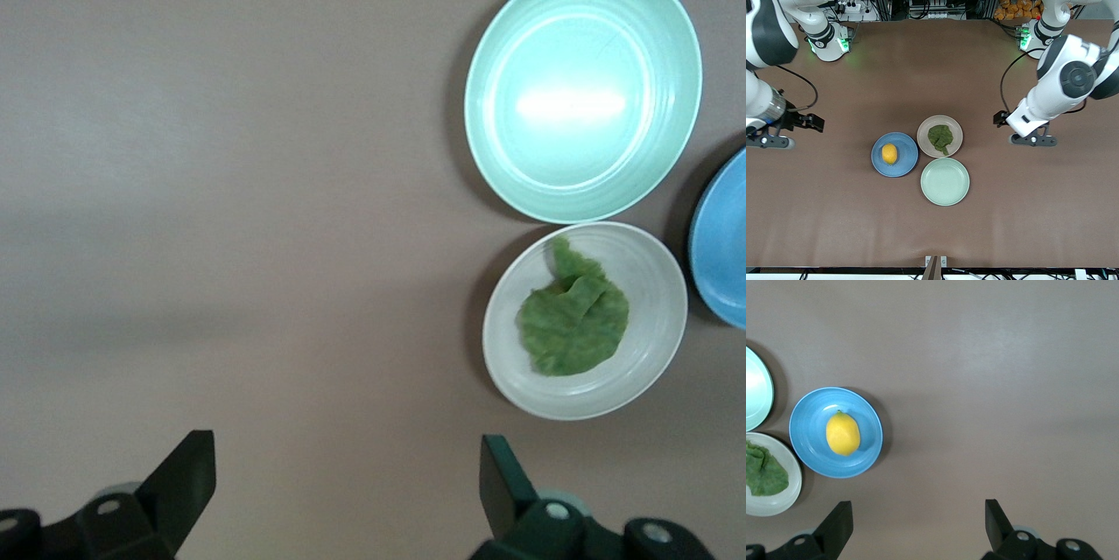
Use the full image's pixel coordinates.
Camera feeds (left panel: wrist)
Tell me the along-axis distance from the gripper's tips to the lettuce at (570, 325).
10.7 inches
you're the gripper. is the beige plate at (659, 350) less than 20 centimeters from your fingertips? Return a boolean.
False
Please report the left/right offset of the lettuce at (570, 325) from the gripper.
7.7 inches to the right
